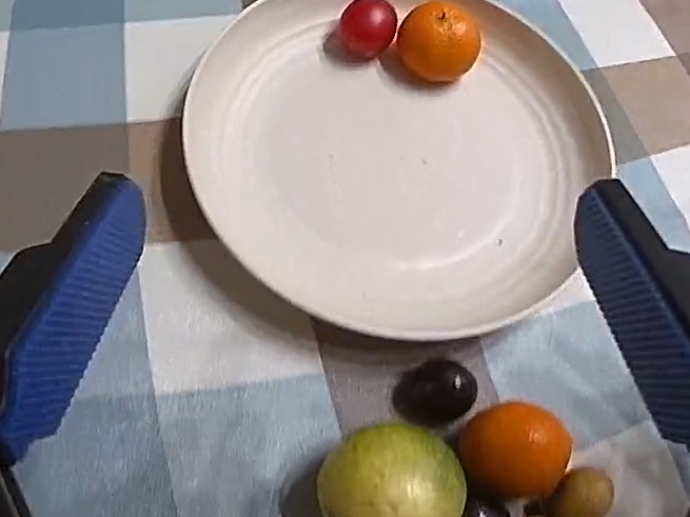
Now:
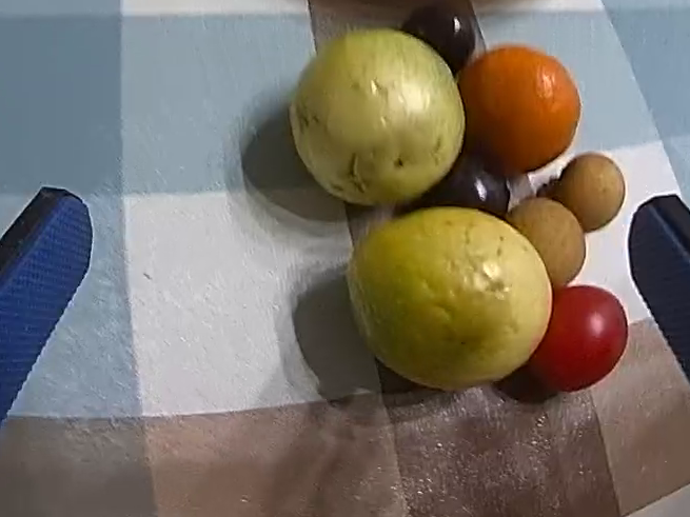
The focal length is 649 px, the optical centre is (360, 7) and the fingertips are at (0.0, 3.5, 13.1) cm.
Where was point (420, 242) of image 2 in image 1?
out of view
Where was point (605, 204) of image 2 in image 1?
[594, 509]
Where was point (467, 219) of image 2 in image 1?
out of view
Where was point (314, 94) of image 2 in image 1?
[336, 501]
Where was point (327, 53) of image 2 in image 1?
[343, 454]
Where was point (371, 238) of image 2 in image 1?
out of view
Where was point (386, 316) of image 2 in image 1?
out of view
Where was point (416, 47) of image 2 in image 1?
[420, 450]
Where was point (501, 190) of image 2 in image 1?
[501, 516]
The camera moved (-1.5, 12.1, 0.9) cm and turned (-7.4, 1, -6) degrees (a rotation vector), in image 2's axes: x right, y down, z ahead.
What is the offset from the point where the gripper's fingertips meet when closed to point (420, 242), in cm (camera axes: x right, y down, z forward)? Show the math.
Match in image 1: out of view, so can't triangulate
Depth ≈ 16.6 cm
Right of the camera ≈ 1.6 cm
Down from the camera ≈ 6.3 cm
Offset = (right, down, depth) - fingertips = (1.6, 6.3, 16.6) - (0.0, 3.5, 13.1) = (1.6, 2.8, 3.5) cm
Between the fingers? no
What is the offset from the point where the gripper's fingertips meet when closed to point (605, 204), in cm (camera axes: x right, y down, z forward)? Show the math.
Match in image 1: (594, 509)
Lens distortion: too large to triangulate
Depth ≈ 21.4 cm
Right of the camera ≈ 8.8 cm
Down from the camera ≈ 7.1 cm
Offset = (right, down, depth) - fingertips = (8.8, 7.1, 21.4) - (0.0, 3.5, 13.1) = (8.8, 3.6, 8.3) cm
Between the fingers? no
